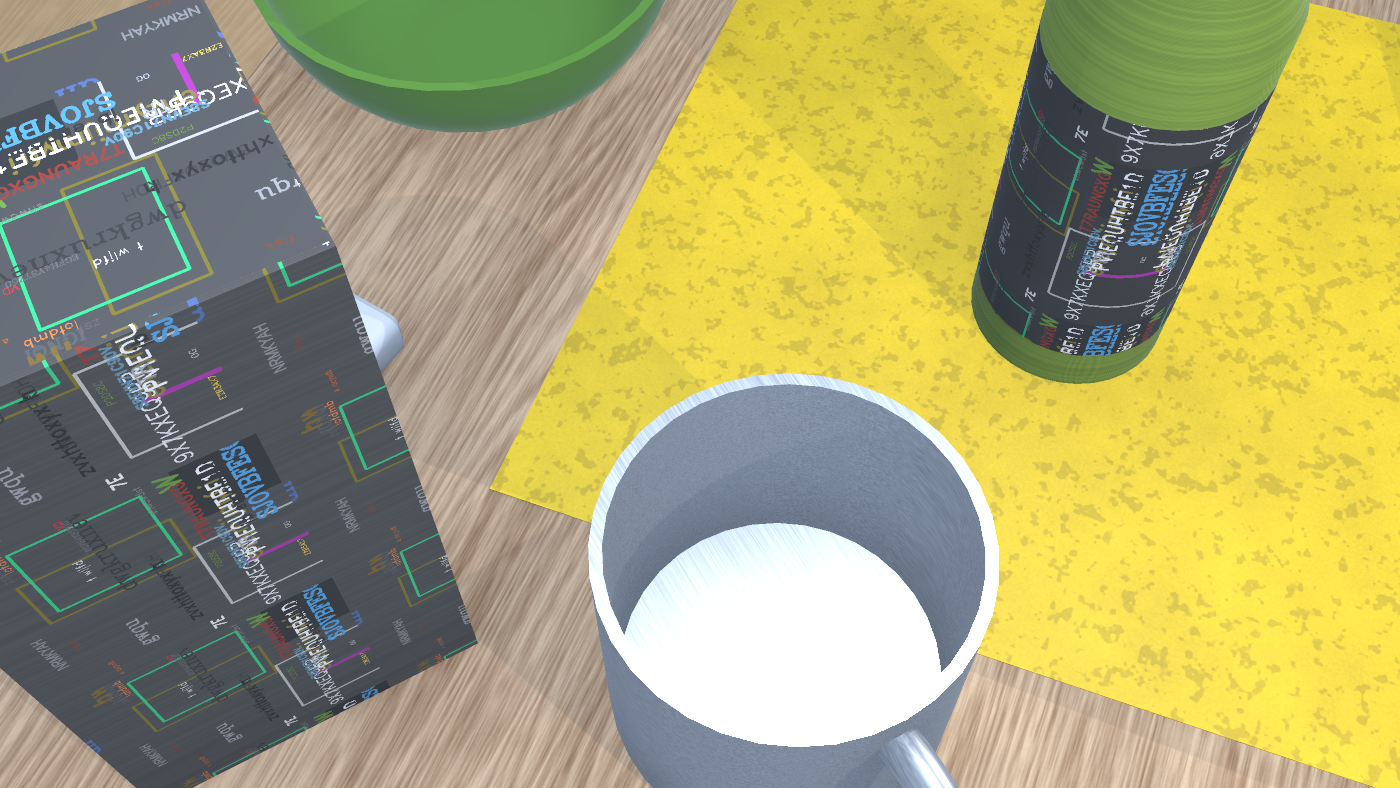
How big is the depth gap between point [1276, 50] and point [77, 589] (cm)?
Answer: The depth gap between point [77, 589] and the farther point [1276, 50] is 4.4 cm.
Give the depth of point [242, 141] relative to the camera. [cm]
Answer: The scene depth at point [242, 141] is 25.1 cm.
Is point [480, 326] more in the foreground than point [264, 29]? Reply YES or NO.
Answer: YES
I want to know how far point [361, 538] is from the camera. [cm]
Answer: As far as I can tell, point [361, 538] is 31.6 cm from the camera.
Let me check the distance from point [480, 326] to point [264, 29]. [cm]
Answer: The real-world distance between point [480, 326] and point [264, 29] is approximately 120.8 cm.
